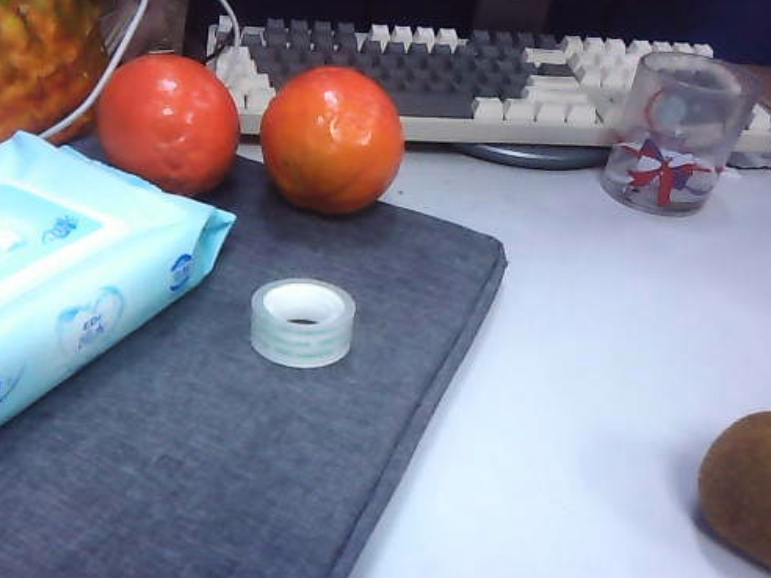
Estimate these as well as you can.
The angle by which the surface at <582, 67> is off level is 12 deg.
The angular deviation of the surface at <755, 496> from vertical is 21 deg.
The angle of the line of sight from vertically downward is 55 deg.
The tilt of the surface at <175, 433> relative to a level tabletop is 1 deg.
